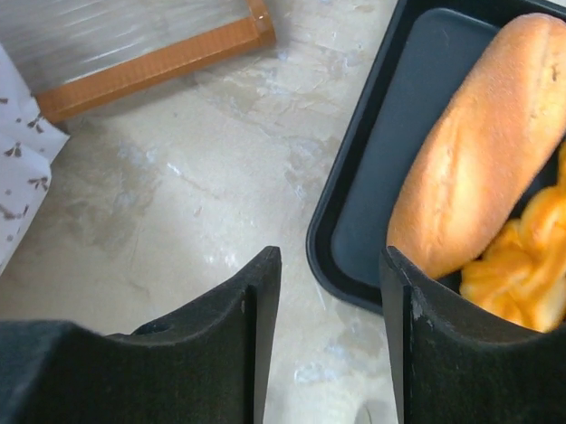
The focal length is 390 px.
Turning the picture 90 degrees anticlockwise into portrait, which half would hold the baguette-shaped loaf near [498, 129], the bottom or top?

top

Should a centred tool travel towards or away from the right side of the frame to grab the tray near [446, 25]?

towards

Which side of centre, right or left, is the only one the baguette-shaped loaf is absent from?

left

